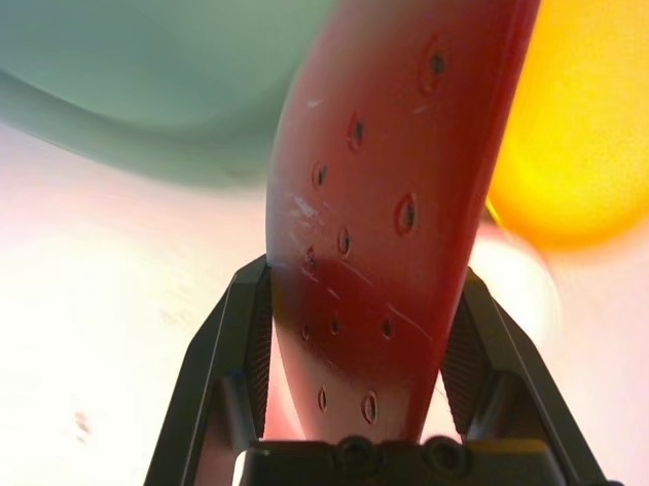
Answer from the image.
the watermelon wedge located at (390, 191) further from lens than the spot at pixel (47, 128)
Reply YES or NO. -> NO.
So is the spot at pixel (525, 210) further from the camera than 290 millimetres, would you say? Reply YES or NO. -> NO.
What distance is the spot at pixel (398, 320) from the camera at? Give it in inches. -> Maybe 3.1 inches.
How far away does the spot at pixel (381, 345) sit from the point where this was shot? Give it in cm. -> Somewhere near 8.4 centimetres.
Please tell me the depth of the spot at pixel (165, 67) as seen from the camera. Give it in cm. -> Somewhere near 15.8 centimetres.
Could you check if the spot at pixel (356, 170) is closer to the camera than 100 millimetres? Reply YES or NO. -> YES.
